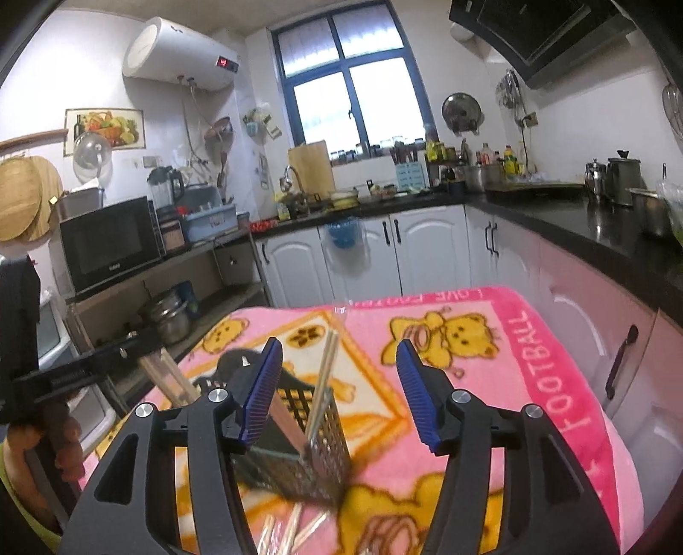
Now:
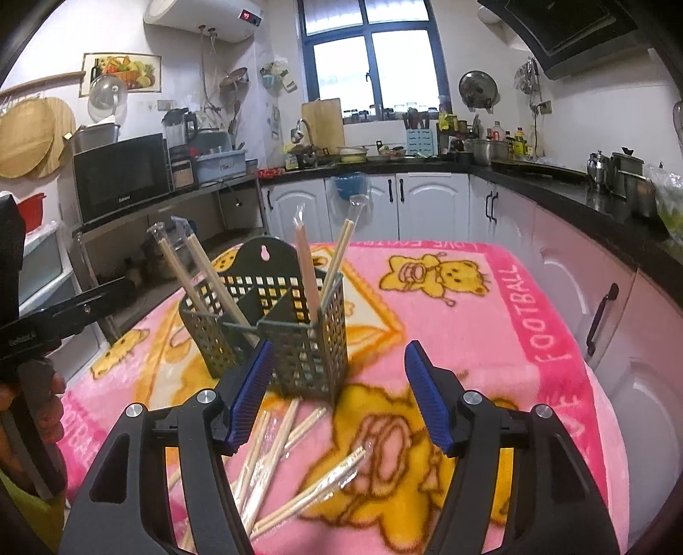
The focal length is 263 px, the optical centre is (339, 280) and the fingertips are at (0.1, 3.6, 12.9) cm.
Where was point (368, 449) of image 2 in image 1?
[374, 550]
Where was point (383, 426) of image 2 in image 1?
[390, 526]
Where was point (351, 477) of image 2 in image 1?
out of view
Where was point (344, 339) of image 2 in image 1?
[344, 444]
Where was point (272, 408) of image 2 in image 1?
[275, 512]
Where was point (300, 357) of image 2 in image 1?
[299, 462]
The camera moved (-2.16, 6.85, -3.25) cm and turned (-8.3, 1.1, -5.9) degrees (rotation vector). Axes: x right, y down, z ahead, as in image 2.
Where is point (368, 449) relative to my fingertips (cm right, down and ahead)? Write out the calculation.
Match in image 1: (374, 550)
Lens distortion: too large to triangulate
Estimated depth ~ 20.6 cm
Right of the camera ~ 2.7 cm
Down from the camera ~ 15.7 cm
Offset = (right, down, depth) - fingertips = (2.7, 15.7, 20.6) - (0.1, 3.6, 12.9) = (2.6, 12.1, 7.7) cm
Between the fingers? no
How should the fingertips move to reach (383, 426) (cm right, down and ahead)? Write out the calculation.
Match in image 1: (390, 526)
Lens distortion: too large to triangulate
Estimated depth ~ 22.7 cm
Right of the camera ~ 4.4 cm
Down from the camera ~ 14.4 cm
Offset = (right, down, depth) - fingertips = (4.4, 14.4, 22.7) - (0.1, 3.6, 12.9) = (4.3, 10.8, 9.8) cm
Between the fingers? no
